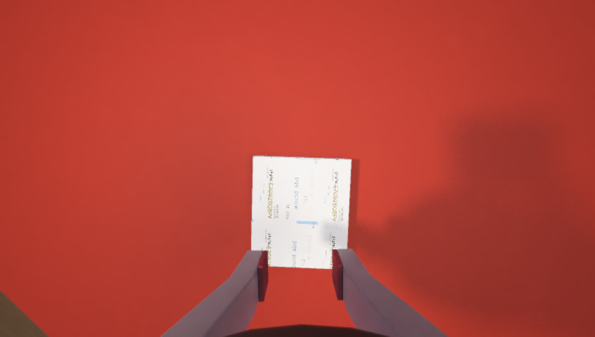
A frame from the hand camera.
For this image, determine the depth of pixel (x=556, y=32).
approx. 0.245m
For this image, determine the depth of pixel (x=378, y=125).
approx. 0.255m
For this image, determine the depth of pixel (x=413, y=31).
approx. 0.249m
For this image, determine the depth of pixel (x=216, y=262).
approx. 0.269m
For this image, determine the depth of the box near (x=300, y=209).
approx. 0.236m
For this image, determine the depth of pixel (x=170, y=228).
approx. 0.268m
